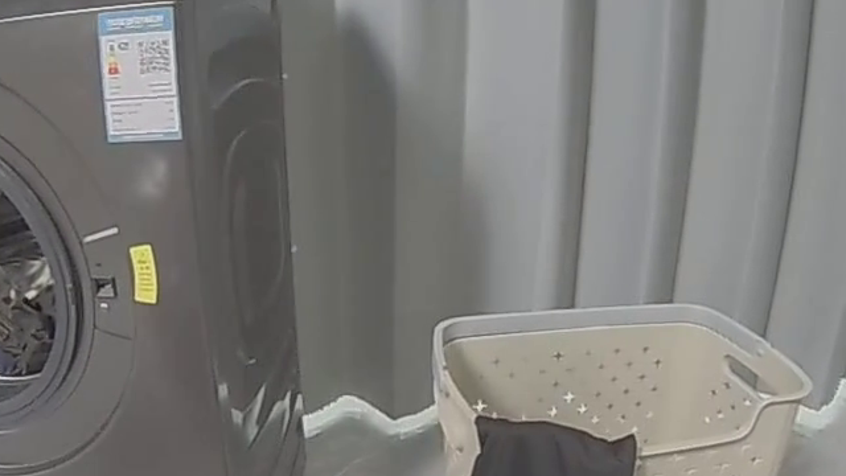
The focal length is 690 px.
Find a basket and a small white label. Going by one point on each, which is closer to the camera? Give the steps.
Basket: at (710, 401), depth ~ 83.2 cm
Small white label: at (136, 41), depth ~ 53.3 cm
Depths: 53.3 < 83.2
Answer: small white label
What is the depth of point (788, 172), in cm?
108.8
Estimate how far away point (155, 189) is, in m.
0.578
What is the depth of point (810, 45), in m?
1.035
